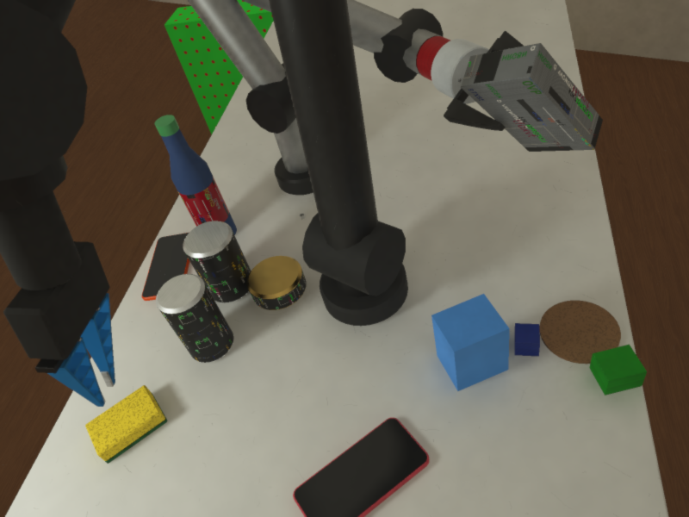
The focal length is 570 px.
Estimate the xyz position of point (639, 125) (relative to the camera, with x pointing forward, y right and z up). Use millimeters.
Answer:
(2323, 1211, 546)

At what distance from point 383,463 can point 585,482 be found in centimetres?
21.3

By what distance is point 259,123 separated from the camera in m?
0.93

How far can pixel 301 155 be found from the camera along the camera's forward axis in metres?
0.97

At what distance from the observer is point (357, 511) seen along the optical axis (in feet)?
2.00

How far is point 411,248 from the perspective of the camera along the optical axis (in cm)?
87.2

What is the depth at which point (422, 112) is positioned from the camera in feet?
3.67

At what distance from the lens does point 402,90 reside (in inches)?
46.78

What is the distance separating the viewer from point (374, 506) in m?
0.61

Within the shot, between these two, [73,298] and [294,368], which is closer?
[73,298]

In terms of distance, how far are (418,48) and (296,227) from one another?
342 mm

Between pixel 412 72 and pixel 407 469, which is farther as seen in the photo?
pixel 412 72

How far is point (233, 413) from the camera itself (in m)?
0.73

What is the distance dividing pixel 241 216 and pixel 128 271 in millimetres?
1494

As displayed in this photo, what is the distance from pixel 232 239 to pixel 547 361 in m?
0.45

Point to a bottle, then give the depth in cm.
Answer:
(193, 177), 86.4 cm

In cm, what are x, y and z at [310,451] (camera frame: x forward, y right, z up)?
(67.7, -4.1, -23.0)

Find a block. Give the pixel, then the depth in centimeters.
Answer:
[617, 370], 63.7 centimeters

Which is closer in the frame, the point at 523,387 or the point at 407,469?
the point at 407,469

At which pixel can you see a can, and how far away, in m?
(276,283), 0.828 m
